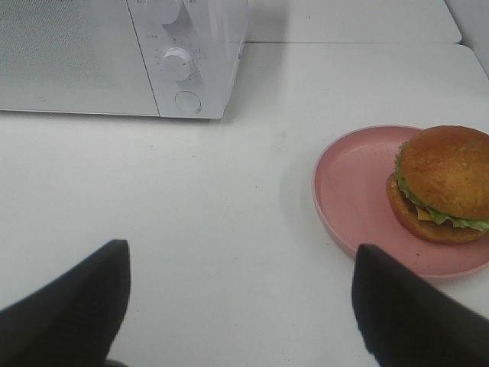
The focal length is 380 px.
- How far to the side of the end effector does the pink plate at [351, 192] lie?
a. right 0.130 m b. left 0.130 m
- a
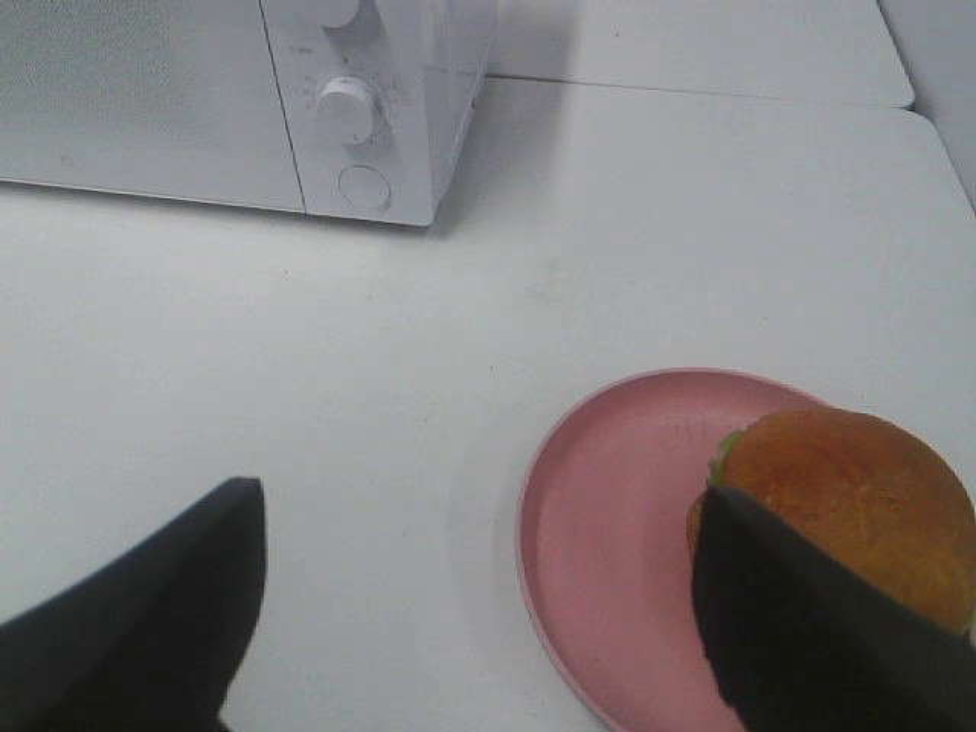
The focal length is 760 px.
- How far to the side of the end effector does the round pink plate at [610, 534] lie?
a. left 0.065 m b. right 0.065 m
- b
